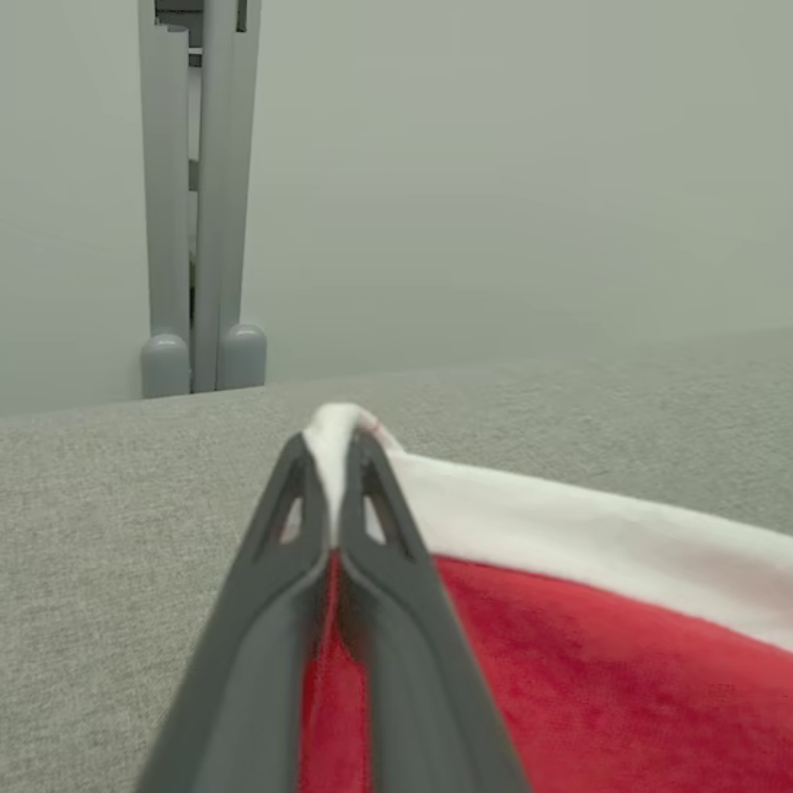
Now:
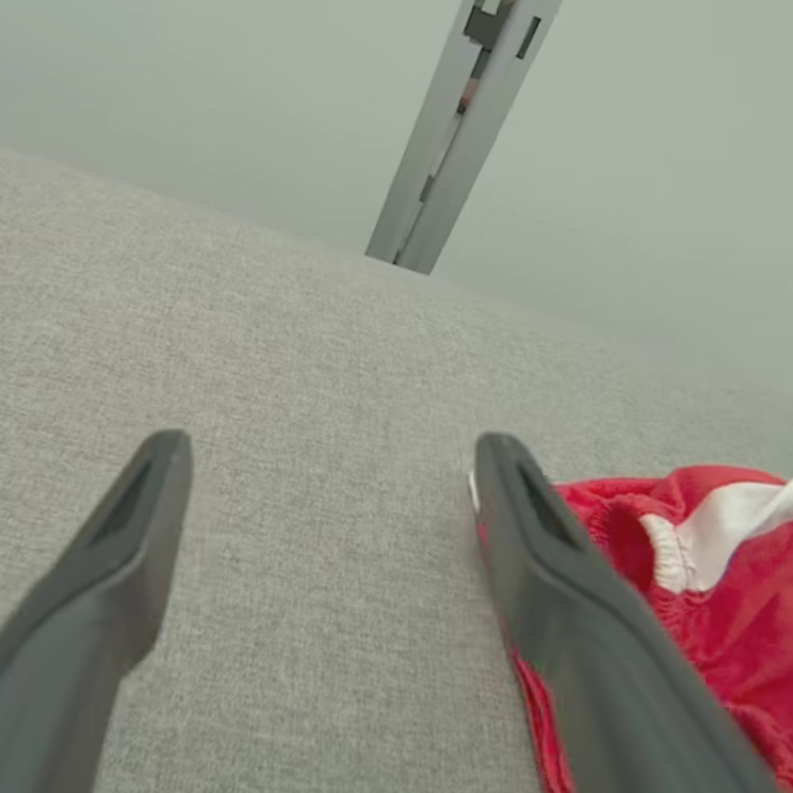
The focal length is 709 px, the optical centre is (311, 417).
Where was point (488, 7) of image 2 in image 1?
out of view
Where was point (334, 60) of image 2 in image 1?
[0, 116]
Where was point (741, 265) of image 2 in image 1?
[568, 181]
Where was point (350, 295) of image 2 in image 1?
[113, 564]
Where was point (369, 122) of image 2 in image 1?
[83, 177]
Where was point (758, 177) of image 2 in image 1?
[557, 81]
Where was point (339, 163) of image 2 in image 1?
[67, 239]
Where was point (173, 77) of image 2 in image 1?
out of view
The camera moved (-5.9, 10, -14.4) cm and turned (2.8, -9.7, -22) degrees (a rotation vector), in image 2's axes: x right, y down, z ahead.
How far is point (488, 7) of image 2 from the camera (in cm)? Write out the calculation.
In image 1: out of view, so can't triangulate
Depth ≈ 59.5 cm
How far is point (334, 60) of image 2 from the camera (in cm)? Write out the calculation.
In image 1: (0, 116)
Lens distortion: small
Without the rotation = (0, 116) rotated by (-2.8, 9.7, 22) degrees = (254, 101)
Shift in x = 254 − 334 = -80 px
Pixels from centre = 254 − 311 = -57 px
Depth = (focal length × move right − pixels from centre × move ahead) ÷ shift = (709 × (-5.9) − (-57) × (-14.4)) ÷ (-80) = (-4183.1 − 820.8) ÷ (-80) = -5003.9 ÷ (-80) = 62.5 cm
